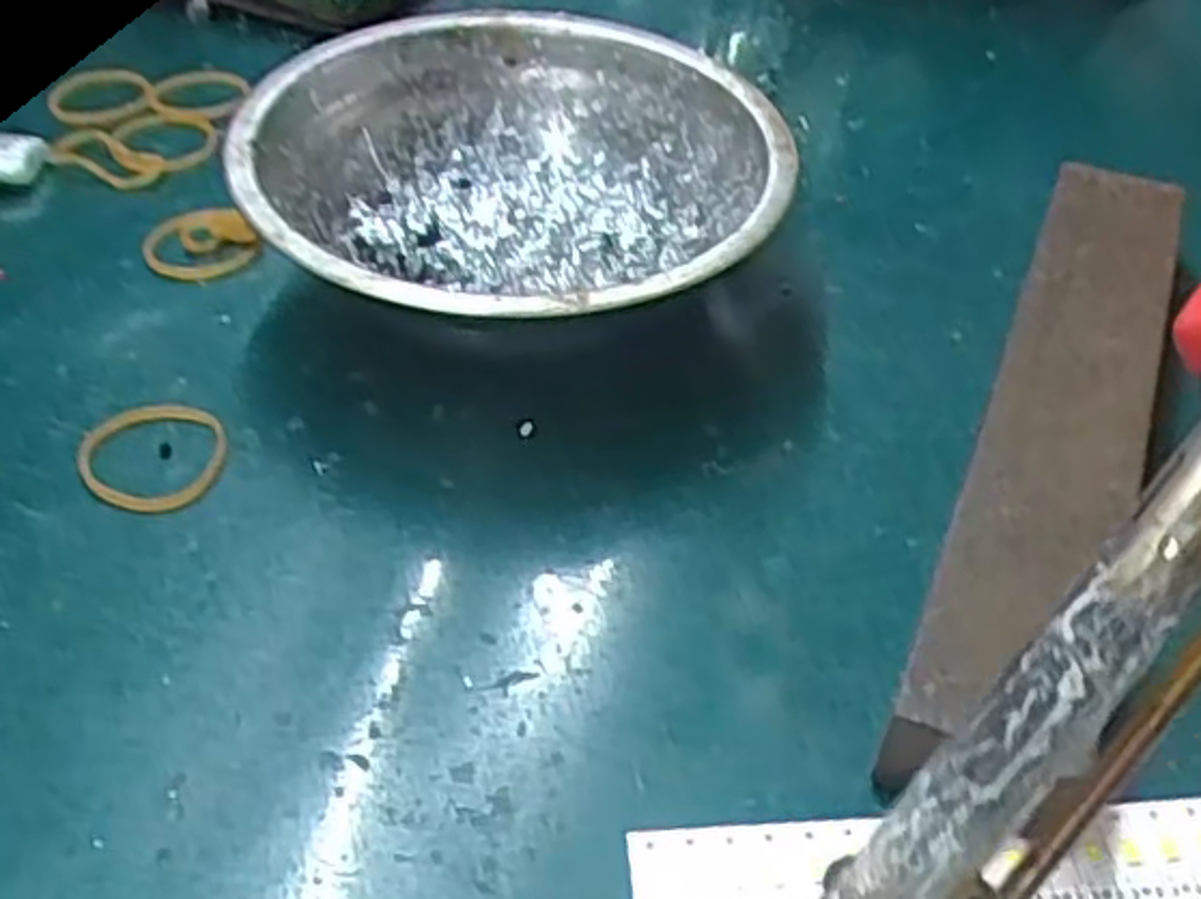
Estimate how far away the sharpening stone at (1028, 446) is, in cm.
25.7
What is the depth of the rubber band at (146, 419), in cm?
25.6
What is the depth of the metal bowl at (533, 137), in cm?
29.2
